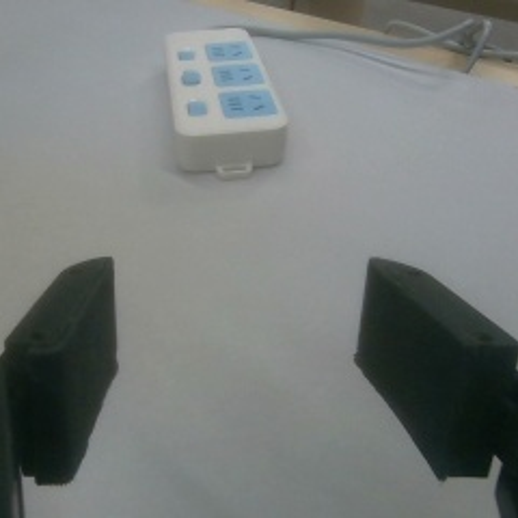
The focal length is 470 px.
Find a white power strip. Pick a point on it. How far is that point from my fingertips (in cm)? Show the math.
Where the fingertips would meet: at (234, 286), depth ≈ 11.2 cm
White power strip: at (227, 113), depth ≈ 29.7 cm
Forward = object depth - fingertip depth = 29.7 - 11.2 = 18.5 cm
Right of the fingertips ≈ 1.0 cm
Down from the fingertips ≈ -9.8 cm
Total distance = √(forward² + right² + down²) = √(18.5² + 1.0² + (-9.8)²) = 21.0 cm
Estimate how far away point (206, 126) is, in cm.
28.8
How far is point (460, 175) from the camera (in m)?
0.294
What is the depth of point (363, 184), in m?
0.292
